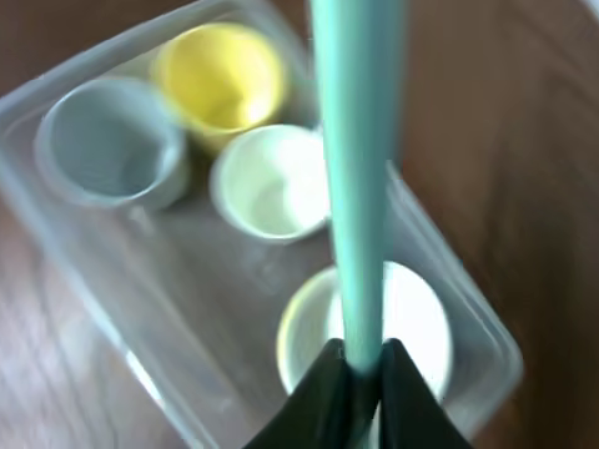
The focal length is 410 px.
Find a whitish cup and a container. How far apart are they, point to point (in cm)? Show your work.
Whitish cup: at (270, 195), depth ≈ 25.8 cm
Container: at (184, 284), depth ≈ 32.2 cm
Difference in the image plane ≈ 10.7 cm
Depth difference = 32.2 - 25.8 = 6.4 cm
Total distance = √(difference in the image plane² + depth difference²) = √(10.7² + 6.4²) = 12.5 cm
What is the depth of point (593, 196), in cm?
40.5
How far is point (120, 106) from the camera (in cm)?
25.7
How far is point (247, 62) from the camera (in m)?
0.27
